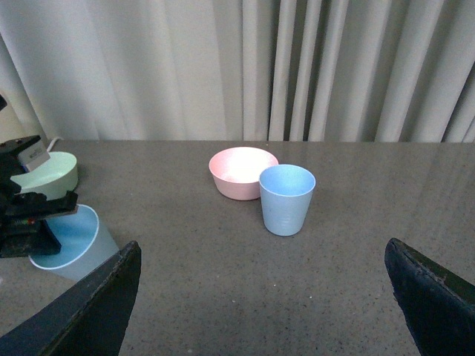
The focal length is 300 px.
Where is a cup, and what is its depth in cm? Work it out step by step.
Position in the image: (287, 185)
Edge pixels: (287, 165), (287, 235)
Size in the image = 235 - 165 = 70 px
Actual size: about 10.2 cm
Depth = focal length * actual size / size in the image = 300 * 10.2 / 70 = 43.7 cm
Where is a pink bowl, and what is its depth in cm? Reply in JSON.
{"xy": [236, 167], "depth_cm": 56.1}
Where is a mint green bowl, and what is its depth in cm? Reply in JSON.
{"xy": [61, 178], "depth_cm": 49.8}
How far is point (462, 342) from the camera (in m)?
0.070
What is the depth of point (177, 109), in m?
0.670
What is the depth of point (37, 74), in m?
0.635
